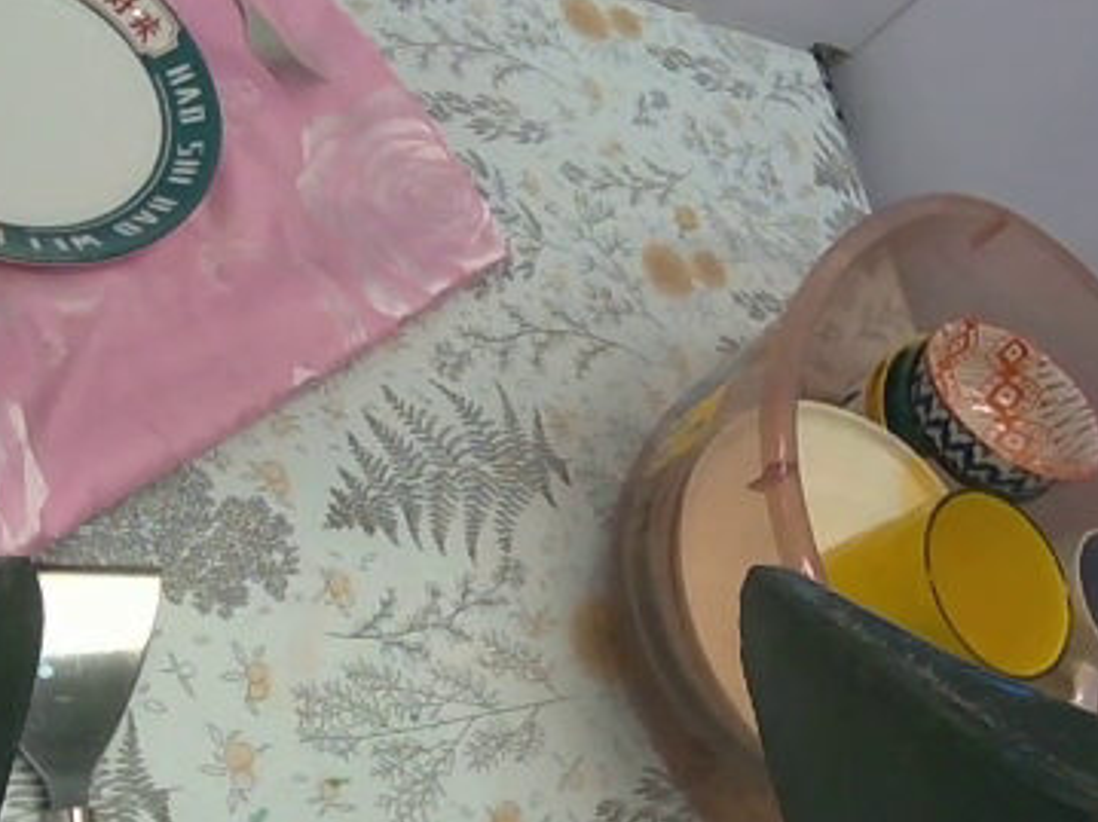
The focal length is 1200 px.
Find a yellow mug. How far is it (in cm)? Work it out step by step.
Location: (955, 569)
Edges: (878, 526), (1073, 623)
Size in the image = √((1073 − 878)² + (623 − 526)²) = 218 px
True size ≈ 9.6 cm
Distance = focal length × true size / size in the image = 1200 × 9.6 / 218 = 52.8 cm
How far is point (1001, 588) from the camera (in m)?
0.530
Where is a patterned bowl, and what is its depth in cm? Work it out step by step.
Location: (989, 404)
Edges: (917, 349), (1077, 477)
Size in the image = √((1077 − 917)² + (477 − 349)²) = 205 px
True size ≈ 11.0 cm
Distance = focal length × true size / size in the image = 1200 × 11.0 / 205 = 64.4 cm
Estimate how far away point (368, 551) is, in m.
0.566
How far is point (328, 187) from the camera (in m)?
0.631
